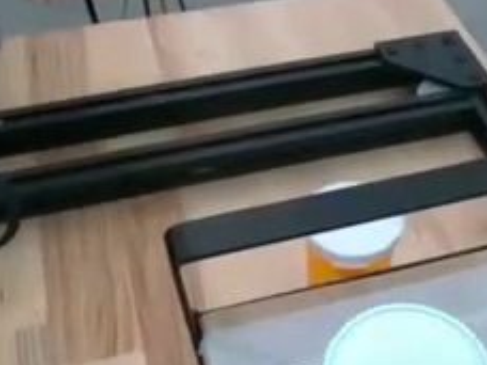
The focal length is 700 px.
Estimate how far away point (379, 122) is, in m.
0.420
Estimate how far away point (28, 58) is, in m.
0.466
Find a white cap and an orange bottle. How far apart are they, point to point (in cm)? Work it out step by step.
White cap: pixel (404, 361), depth ~ 9.9 cm
Orange bottle: pixel (349, 250), depth ~ 30.1 cm
Gap across the image ~ 2.6 cm
Depth gap = 30.1 - 9.9 = 20.2 cm
Straight-line distance = sqrt(gap across the image**2 + depth gap**2) = sqrt(2.6**2 + 20.2**2) = 20.4 cm
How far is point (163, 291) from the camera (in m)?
0.359
